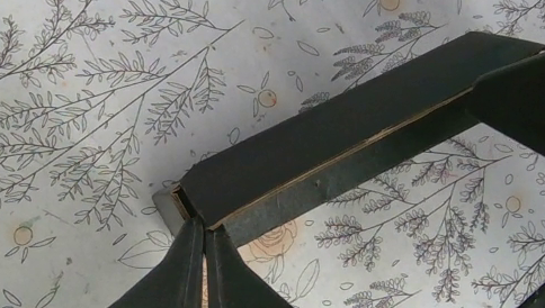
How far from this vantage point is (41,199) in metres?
0.21

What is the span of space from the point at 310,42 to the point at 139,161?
0.349 ft

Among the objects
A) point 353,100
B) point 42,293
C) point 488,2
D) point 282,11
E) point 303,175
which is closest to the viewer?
point 303,175

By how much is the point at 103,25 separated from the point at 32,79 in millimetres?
42

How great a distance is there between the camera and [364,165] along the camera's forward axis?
0.548 feet

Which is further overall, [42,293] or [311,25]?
[311,25]

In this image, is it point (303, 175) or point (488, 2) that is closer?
point (303, 175)

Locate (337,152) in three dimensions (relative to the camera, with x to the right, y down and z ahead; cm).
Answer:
(1.9, 0.0, 14.7)

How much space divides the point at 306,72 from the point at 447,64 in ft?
0.30

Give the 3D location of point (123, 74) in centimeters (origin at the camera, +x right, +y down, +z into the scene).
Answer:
(-7.1, -3.7, 22.4)

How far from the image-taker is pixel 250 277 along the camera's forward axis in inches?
3.87

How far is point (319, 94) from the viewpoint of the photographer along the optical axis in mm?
252

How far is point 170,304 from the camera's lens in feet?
0.27

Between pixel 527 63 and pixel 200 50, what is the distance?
0.487 ft

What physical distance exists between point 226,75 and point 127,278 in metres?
0.11

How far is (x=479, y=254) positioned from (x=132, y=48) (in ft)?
0.68

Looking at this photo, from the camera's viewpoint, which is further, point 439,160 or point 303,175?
point 439,160

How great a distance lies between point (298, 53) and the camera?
0.25 metres

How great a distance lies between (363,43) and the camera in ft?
0.86

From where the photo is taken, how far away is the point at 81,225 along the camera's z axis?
21.0cm

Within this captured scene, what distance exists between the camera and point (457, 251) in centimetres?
26.5

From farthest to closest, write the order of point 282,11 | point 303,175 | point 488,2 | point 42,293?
point 488,2
point 282,11
point 42,293
point 303,175

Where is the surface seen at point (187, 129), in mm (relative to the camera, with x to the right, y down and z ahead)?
(-41, -11, 230)
